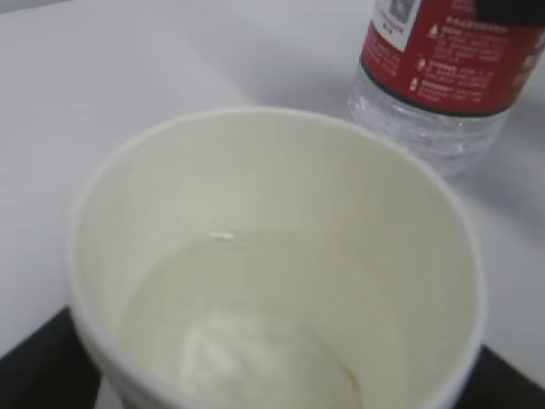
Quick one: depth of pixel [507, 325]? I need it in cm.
18.3cm or so.

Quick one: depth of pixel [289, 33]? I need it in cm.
35.0cm or so.

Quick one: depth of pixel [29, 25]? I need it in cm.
32.6cm or so.

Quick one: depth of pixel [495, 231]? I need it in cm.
21.7cm or so.

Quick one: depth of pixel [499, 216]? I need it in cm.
22.5cm or so.

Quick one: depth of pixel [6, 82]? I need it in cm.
27.1cm or so.

